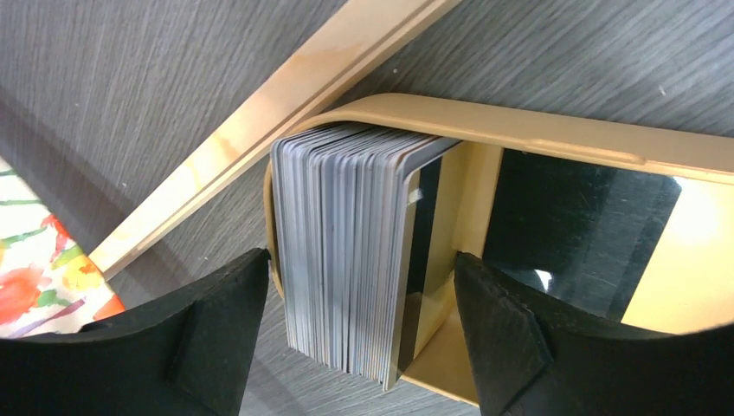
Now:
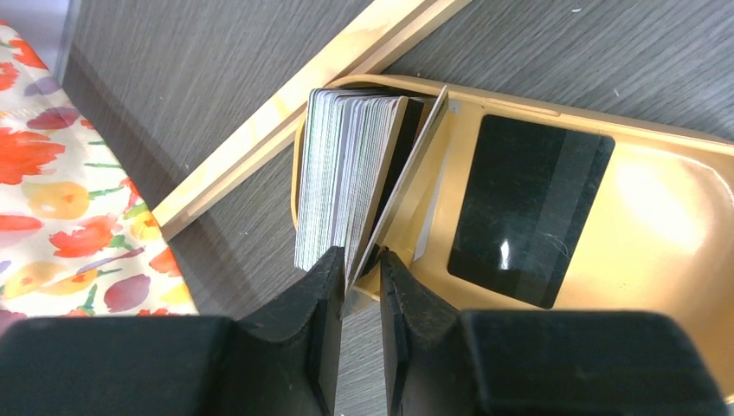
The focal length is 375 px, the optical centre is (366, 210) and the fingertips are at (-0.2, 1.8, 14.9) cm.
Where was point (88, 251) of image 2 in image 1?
[11, 316]
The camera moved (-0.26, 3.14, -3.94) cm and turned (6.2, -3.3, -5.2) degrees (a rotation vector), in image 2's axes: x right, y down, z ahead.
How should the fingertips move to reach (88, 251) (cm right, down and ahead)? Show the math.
Same point in image 1: (11, 316)
Lens distortion: small
With the camera's turn undone = (11, 316) rotated by (-6.2, 3.3, 5.2) degrees = (30, 323)
Disparity in y = 323 - 251 = 72 px
Pixels from centre = 323 - 210 = 113 px
Depth = (focal length * move down - pixels from centre * move ahead) / disparity = (375 * 3.14 - 113 * (-3.94)) / 72 = (1177.5 - (-445.22)) / 72 = 1622.72 / 72 = 22.5 cm
Right of the camera: about -16.9 cm
Down from the camera: about 2.5 cm
From the fingertips = (right, down, depth) - fingertips = (-16.9, 2.5, 22.5) - (-0.2, 1.8, 14.9) = (-16.7, 0.7, 7.6) cm
If I closed now, would that point be between the fingertips? no
